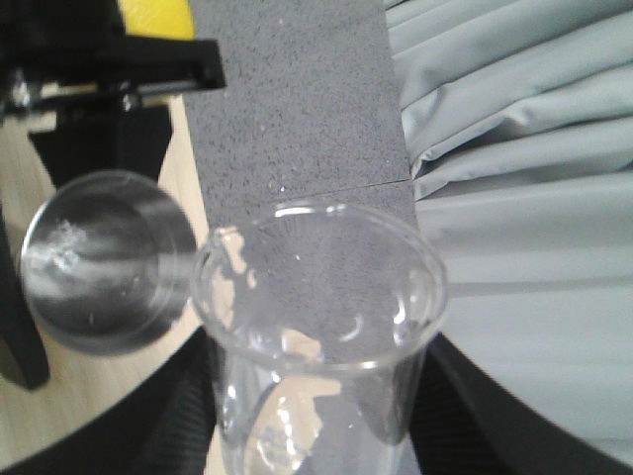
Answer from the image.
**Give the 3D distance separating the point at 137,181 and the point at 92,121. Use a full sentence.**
The estimated distance from the point at 92,121 to the point at 137,181 is 3.7cm.

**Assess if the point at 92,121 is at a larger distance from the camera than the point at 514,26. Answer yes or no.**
no

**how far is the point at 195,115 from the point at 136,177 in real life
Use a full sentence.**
The Euclidean distance from the point at 136,177 to the point at 195,115 measures 22.9cm.

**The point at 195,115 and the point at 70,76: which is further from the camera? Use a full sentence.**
Of the two, the point at 195,115 and the point at 70,76, the farther is the point at 195,115.

